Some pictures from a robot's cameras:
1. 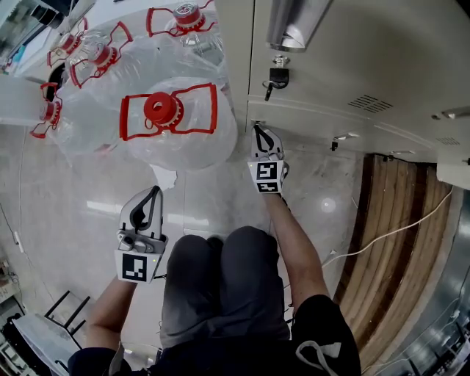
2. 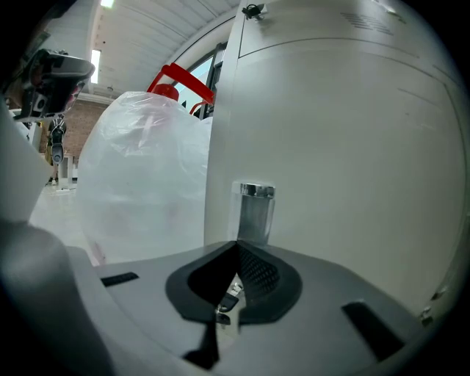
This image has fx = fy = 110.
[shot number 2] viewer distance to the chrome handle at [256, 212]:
101 millimeters
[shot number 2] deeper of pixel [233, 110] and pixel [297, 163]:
pixel [233, 110]
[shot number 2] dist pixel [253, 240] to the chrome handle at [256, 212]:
29 millimeters
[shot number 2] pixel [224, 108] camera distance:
120 millimeters
